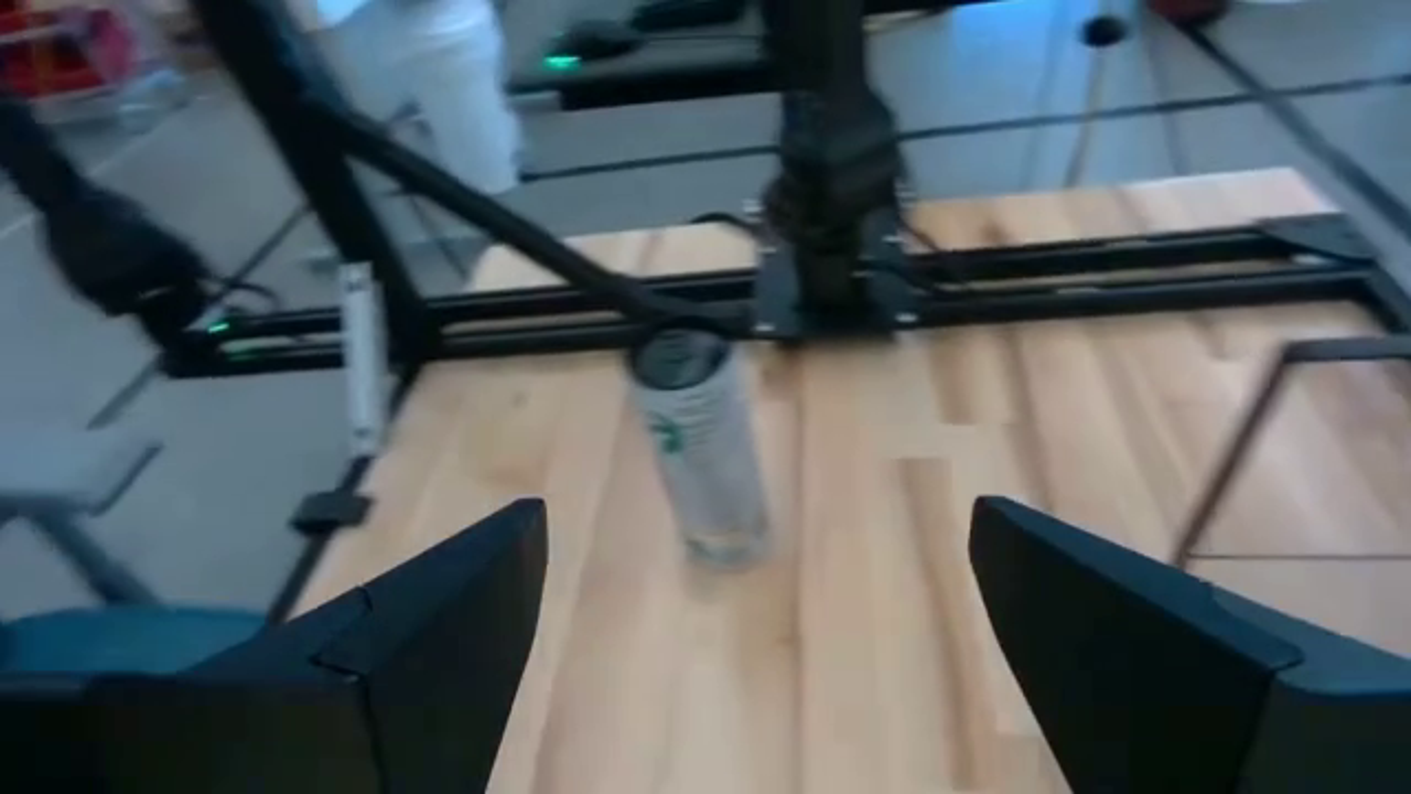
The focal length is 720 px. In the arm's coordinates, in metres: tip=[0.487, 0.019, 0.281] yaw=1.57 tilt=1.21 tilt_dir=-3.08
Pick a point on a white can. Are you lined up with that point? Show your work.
White can: at (702, 448)
Spot straight below the gripper: below the image
Gap right in the image ≈ -0.037 m
Gap up in the image ≈ 0.182 m
Image right, in the arm's axes = (cos(yaw), sin(yaw)) = (cos(1.57), sin(1.57)) = (0.001, 1.000)
Image up, in the arm's axes = (-sin(yaw), cos(yaw)) = (-1.000, 0.001)
Move = gap right × image right + gap up × image up = -0.037 × (0.001, 1.000) + 0.182 × (-1.000, 0.001) = (-0.182, -0.037) m
New position = tip + move = (0.487, 0.019) + (-0.182, -0.037) = (0.305, -0.018) m
Length of the move = √((-0.182)² + (-0.037)²) = 0.186 m
Lined up (within 0.02 m)? 0.186 ≥ 0.02, so no
